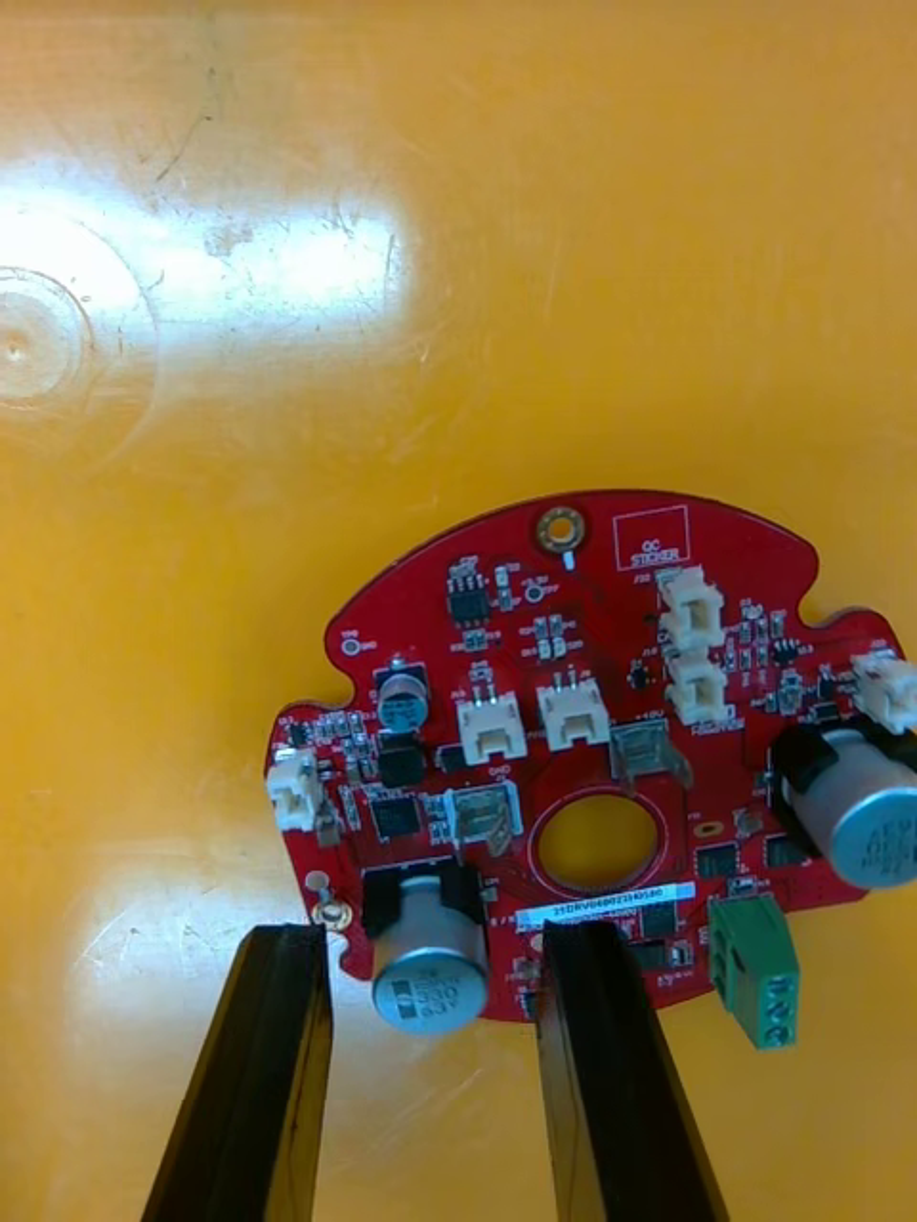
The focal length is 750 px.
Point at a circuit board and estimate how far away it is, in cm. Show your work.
Location: (514, 669)
Edge pixels: (284, 710), (771, 784)
Apparent size = √((771 - 284)² + (784 - 710)²) = 493 px
True size ≈ 7.2 cm
Depth = focal length · true size / apparent size = 750 · 7.2 / 493 = 11.0 cm
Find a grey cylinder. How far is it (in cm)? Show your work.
Location: (430, 969)
Edge pixels: (375, 955), (486, 955)
Apparent size = 486 - 375 = 111 px
True size ≈ 1.5 cm
Depth = focal length · true size / apparent size = 750 · 1.5 / 111 = 10.1 cm
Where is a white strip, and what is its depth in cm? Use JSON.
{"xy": [602, 905], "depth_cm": 11.7}
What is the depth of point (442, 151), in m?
0.099
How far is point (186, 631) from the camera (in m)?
0.111
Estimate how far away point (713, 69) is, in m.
0.097
